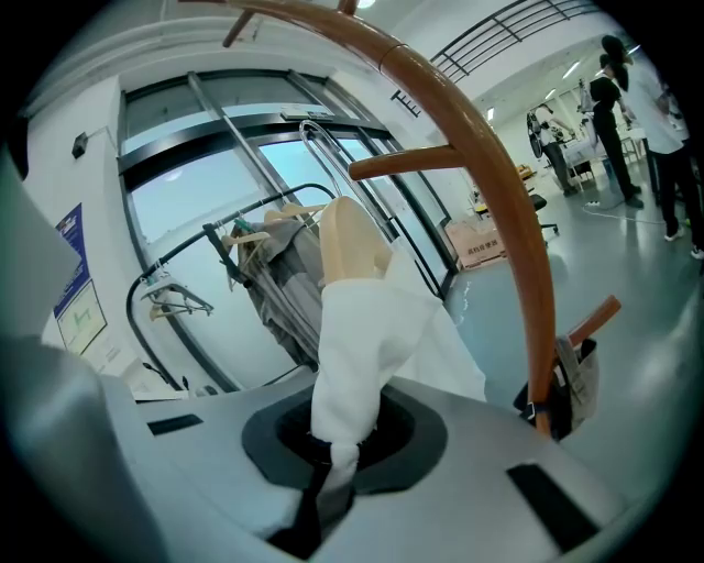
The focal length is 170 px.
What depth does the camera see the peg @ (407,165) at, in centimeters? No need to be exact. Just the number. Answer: 11
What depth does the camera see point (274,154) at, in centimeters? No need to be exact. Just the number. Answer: 111
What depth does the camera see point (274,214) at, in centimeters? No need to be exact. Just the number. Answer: 60
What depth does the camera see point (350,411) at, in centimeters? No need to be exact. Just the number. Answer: 6
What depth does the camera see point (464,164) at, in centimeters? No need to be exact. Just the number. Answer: 8
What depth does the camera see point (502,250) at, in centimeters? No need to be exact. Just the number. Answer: 165
